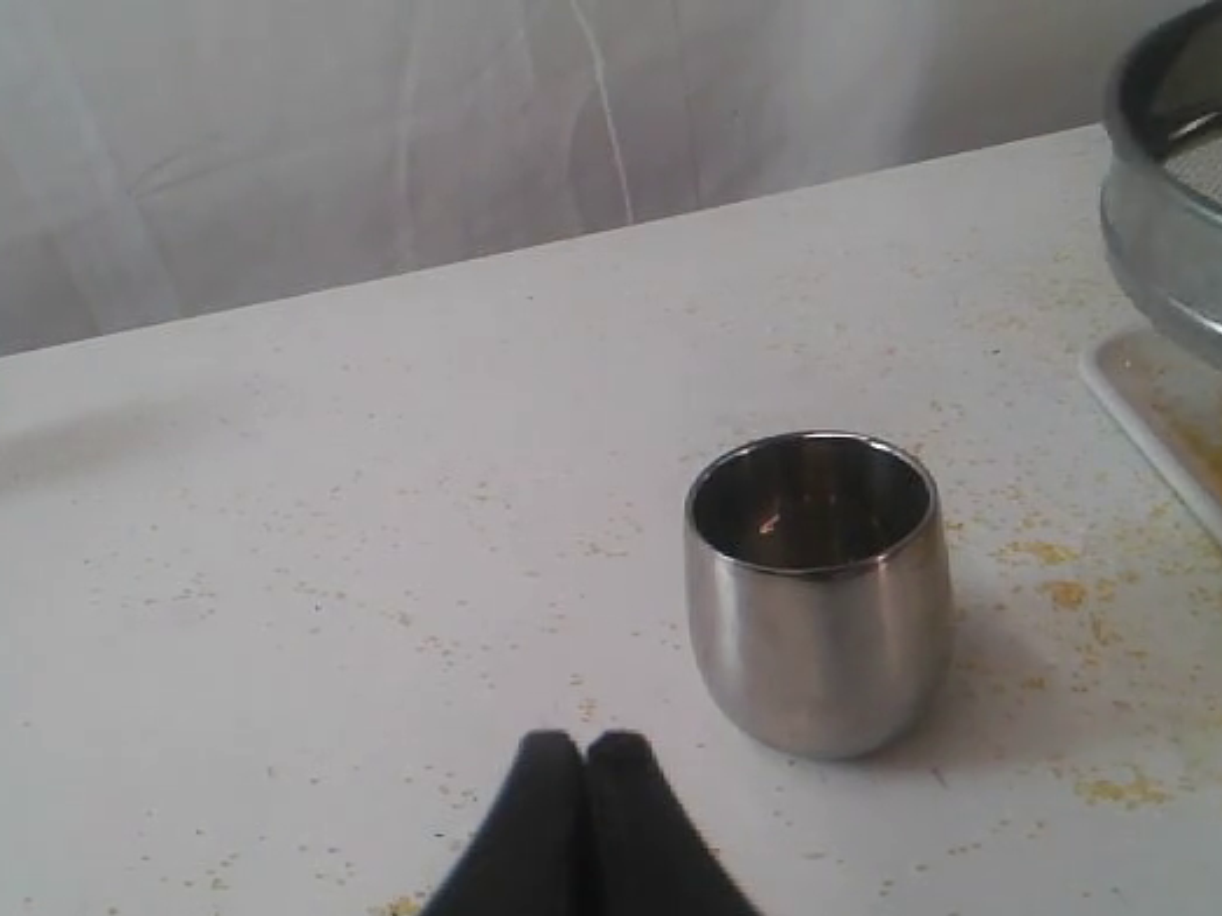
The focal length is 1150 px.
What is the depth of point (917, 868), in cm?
28.7
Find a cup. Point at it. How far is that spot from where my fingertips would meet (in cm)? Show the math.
Where the fingertips would meet: at (583, 816), depth ≈ 12.0 cm
Cup: at (818, 585), depth ≈ 28.1 cm
Ahead = object depth - fingertip depth = 28.1 - 12.0 = 16.1 cm
Right of the fingertips ≈ 6.0 cm
Down from the fingertips ≈ -1.3 cm
Straight-line distance = √(ahead² + right² + down²) = √(16.1² + 6.0² + (-1.3)²) = 17.2 cm
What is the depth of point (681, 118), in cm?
75.2
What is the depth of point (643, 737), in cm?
34.2
